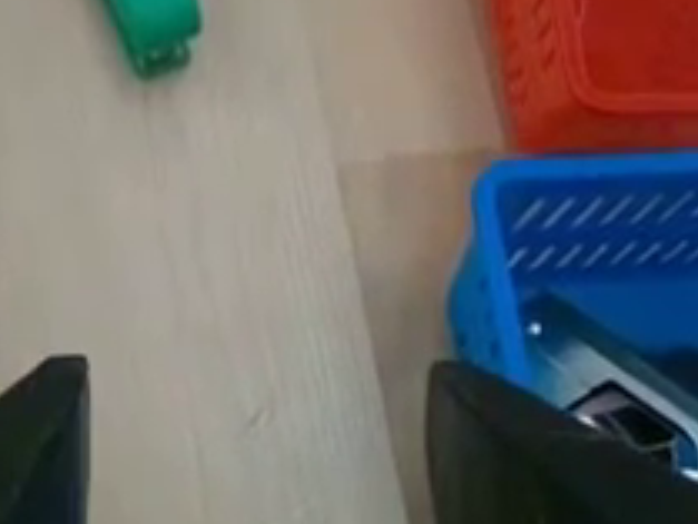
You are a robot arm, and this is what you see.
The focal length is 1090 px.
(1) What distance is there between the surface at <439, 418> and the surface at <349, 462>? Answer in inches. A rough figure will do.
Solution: about 6 in
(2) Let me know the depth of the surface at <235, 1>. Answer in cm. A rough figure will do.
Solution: about 29 cm
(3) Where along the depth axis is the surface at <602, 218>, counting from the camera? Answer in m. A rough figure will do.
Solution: about 0.25 m
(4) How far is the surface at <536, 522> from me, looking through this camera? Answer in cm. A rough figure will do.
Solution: about 9 cm
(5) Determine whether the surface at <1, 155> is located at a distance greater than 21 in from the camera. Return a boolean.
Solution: false
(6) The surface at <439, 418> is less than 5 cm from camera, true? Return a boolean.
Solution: false
